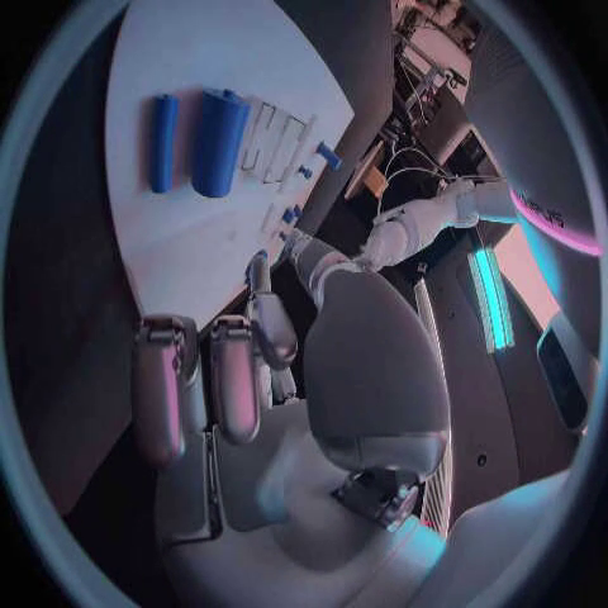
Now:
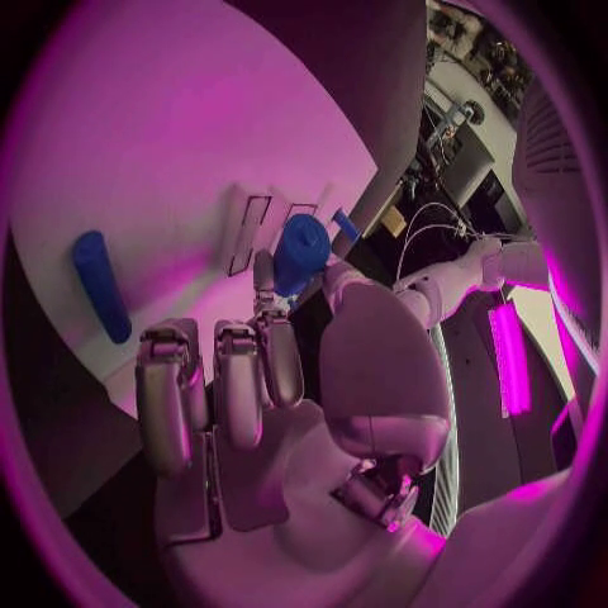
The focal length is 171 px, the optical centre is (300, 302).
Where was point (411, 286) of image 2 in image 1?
[389, 219]
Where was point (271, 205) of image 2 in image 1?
[275, 115]
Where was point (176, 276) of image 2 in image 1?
hidden
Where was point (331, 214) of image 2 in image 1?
[315, 147]
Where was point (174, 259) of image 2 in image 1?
hidden
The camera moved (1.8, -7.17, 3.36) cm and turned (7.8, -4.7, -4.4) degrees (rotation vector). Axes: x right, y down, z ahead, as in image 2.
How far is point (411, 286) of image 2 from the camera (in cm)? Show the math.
In image 1: (389, 219)
Lens distortion: too large to triangulate
Estimated depth ~ 34.6 cm
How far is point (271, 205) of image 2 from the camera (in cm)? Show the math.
In image 1: (275, 115)
Lens distortion: too large to triangulate
Estimated depth ~ 10.5 cm
